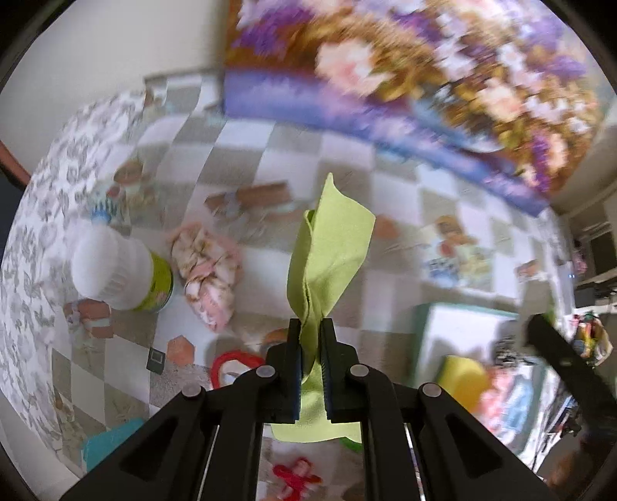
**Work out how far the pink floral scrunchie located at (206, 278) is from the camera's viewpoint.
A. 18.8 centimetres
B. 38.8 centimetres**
A

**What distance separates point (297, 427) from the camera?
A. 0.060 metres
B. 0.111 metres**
B

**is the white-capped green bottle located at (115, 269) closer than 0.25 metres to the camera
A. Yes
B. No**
A

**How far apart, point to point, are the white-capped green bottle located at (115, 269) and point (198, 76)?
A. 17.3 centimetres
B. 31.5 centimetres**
B

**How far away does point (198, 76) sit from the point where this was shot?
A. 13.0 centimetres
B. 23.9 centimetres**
B

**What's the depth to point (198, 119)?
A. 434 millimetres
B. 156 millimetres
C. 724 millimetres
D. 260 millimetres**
D

